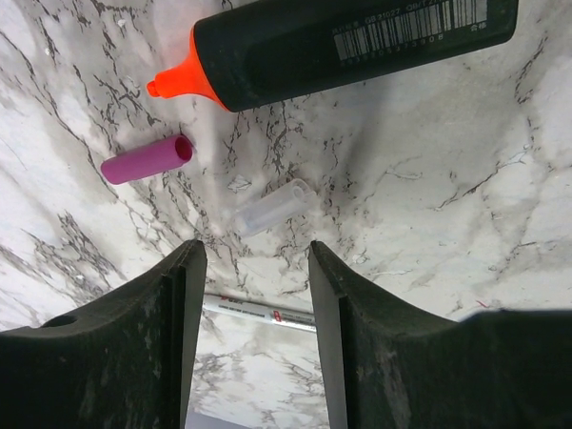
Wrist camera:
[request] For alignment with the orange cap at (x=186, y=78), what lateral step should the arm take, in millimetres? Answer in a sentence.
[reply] The left/right gap between the gripper fingers and the orange cap at (x=186, y=78) measures 18 millimetres left.
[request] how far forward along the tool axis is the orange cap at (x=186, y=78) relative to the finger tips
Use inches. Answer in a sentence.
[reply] The remaining forward travel before the fingers are even with the orange cap at (x=186, y=78) is 0.6 inches.
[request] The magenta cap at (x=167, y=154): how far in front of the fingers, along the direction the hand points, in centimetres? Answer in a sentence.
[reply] The forward distance from the fingertips along the gripper's pointing direction to the magenta cap at (x=167, y=154) is 2.3 centimetres.
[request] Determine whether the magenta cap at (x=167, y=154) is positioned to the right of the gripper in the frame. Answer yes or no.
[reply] No.
